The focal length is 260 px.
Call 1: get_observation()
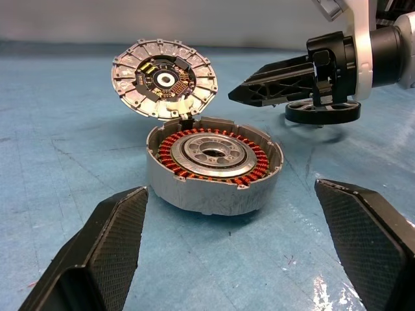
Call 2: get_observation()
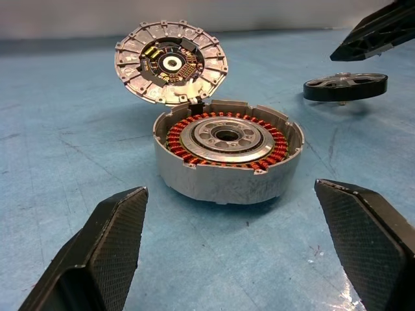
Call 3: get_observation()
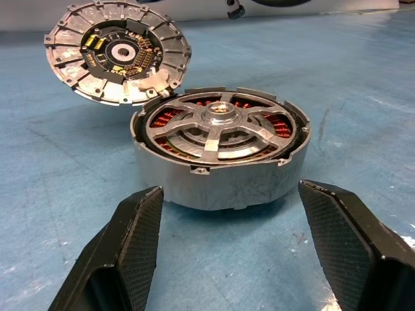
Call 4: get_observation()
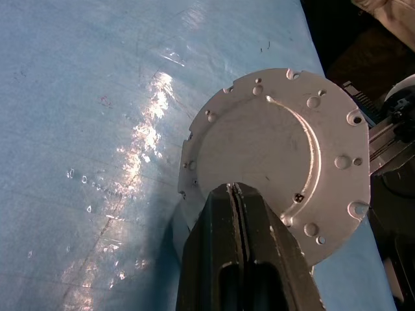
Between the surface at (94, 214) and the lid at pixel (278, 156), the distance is 11 cm.
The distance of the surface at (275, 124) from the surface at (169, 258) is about 11 cm.
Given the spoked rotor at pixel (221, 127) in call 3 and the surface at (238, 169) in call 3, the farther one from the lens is the spoked rotor at pixel (221, 127) in call 3.
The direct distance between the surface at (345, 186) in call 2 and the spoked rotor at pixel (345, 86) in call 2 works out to 19 cm.
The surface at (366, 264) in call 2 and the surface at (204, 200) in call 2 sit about 9 cm from each other.
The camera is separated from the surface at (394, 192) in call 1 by 21 cm.
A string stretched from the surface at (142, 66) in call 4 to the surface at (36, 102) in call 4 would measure 9 cm.
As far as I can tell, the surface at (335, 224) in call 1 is 9 cm from the camera.
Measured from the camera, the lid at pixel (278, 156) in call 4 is 10 cm away.
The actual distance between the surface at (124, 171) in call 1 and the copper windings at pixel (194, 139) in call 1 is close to 6 cm.
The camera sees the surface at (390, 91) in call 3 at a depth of 26 cm.
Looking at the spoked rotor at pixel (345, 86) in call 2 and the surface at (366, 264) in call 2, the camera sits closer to the surface at (366, 264) in call 2.
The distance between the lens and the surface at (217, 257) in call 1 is 14 cm.
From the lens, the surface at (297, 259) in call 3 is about 11 cm away.
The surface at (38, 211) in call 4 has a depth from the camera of 14 cm.
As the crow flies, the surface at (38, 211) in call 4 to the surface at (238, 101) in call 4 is 12 cm.
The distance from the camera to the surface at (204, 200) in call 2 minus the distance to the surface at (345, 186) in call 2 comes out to 6 cm.
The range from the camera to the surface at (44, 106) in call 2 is 25 cm.
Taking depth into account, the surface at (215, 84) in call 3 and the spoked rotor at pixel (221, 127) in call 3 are 15 cm apart.
